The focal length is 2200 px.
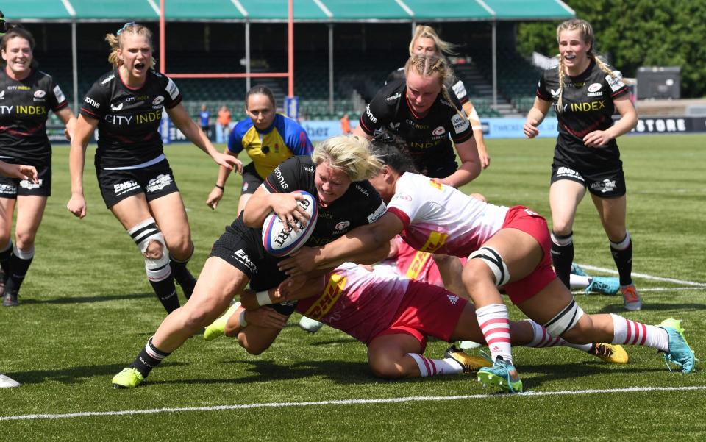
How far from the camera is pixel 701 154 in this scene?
194ft

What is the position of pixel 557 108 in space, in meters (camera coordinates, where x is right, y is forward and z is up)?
(1.60, 17.14, 0.88)

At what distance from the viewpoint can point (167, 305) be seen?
15922mm

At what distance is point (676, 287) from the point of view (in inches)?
744

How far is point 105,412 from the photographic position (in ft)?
35.6

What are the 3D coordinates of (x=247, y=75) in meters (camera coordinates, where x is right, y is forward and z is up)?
(-2.49, 51.91, 3.44)

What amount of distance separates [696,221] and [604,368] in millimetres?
16647

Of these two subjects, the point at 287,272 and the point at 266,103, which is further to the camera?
the point at 266,103

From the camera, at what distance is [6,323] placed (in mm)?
16641

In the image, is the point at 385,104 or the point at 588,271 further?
the point at 588,271

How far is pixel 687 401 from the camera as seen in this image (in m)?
10.9

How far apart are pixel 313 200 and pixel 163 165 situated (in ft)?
16.1

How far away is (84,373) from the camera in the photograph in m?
12.9

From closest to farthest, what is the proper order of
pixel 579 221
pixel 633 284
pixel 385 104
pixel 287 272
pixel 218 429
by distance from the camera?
pixel 218 429
pixel 287 272
pixel 385 104
pixel 633 284
pixel 579 221

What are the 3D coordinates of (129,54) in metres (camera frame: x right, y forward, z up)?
(-1.54, 15.19, 1.15)

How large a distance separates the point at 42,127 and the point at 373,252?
778 centimetres

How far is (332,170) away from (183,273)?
5667 millimetres

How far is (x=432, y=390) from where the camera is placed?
1167 cm

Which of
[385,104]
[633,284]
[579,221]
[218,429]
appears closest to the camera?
[218,429]

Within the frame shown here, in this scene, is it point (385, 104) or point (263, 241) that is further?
point (385, 104)

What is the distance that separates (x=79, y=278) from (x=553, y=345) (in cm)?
956

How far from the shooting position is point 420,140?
15320 millimetres

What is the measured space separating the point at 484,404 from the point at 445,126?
4501mm
